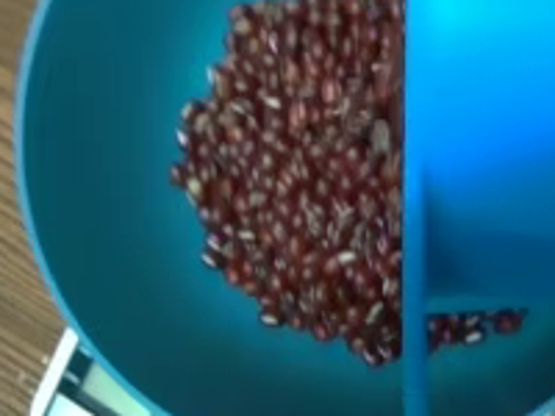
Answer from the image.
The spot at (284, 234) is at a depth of 264 mm.
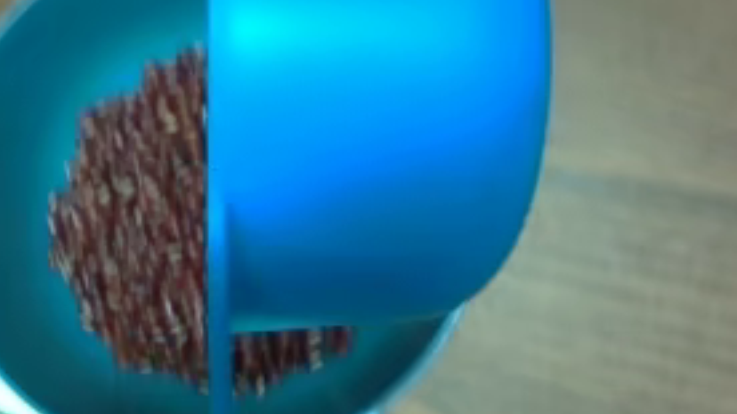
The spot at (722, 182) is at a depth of 366 mm.
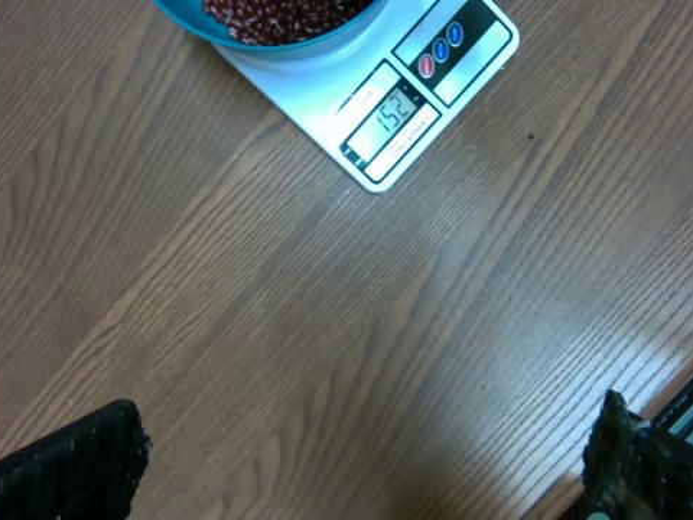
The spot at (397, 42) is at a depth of 321 mm.
